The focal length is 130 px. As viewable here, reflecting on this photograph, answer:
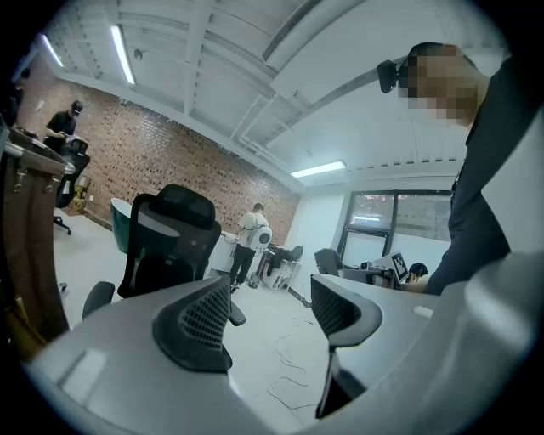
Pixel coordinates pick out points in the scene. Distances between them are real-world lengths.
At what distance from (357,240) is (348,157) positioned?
1699 millimetres

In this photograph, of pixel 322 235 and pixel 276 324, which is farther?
pixel 322 235

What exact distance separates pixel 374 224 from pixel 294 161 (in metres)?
2.246

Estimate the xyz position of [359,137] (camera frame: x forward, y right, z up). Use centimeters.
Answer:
(164.1, 139.9, 126.4)

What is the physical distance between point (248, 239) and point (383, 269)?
6.712 feet

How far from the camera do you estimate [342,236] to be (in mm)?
2609

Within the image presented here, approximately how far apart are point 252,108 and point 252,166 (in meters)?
1.583

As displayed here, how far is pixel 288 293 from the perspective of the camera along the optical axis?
2699 mm

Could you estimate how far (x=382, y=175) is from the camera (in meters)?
2.010

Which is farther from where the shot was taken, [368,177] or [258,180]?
[258,180]

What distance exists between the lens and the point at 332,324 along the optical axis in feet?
0.205

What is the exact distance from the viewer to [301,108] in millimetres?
1578

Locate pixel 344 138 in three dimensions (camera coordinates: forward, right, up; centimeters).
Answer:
(179.9, 120.4, 130.5)

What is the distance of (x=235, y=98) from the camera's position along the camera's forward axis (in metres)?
1.685

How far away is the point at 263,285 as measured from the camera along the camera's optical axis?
272.4 cm

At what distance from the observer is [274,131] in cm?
227.9

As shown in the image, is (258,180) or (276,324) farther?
(258,180)

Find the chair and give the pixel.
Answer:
(166,246)
